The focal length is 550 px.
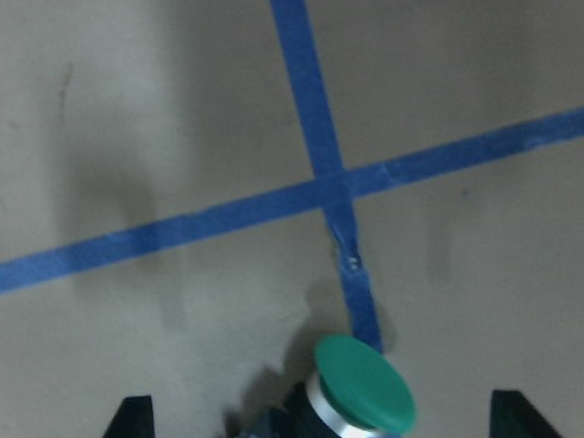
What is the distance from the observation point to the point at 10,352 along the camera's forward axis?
7.29 inches

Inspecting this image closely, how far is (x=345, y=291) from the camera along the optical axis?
195 mm

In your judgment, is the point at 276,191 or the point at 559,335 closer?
the point at 276,191

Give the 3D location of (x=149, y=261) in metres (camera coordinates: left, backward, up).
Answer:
(0.047, -0.181, -0.014)

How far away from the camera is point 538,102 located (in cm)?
18.1

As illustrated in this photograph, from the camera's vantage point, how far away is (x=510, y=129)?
0.18 metres

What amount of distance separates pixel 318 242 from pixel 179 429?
8.8cm

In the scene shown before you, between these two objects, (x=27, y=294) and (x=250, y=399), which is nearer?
(x=27, y=294)

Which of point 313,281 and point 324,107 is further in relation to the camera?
point 313,281

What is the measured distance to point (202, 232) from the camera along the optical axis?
180 mm

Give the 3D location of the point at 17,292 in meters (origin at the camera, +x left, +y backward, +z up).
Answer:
(0.090, -0.178, -0.024)

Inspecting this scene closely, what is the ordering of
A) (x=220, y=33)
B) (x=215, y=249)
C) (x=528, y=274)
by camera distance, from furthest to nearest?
(x=528, y=274) → (x=215, y=249) → (x=220, y=33)

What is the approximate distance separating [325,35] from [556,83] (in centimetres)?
7.8

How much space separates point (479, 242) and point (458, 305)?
0.082ft

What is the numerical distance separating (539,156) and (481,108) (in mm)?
28

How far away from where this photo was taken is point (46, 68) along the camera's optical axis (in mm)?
157

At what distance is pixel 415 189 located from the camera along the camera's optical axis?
18.6 centimetres

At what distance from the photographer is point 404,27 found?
167 millimetres

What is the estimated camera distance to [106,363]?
0.629ft

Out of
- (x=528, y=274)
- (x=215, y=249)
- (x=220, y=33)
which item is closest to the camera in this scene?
(x=220, y=33)

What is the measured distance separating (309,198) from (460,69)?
0.204ft

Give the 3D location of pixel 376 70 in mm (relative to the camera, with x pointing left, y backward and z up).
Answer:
(-26, -170, 46)
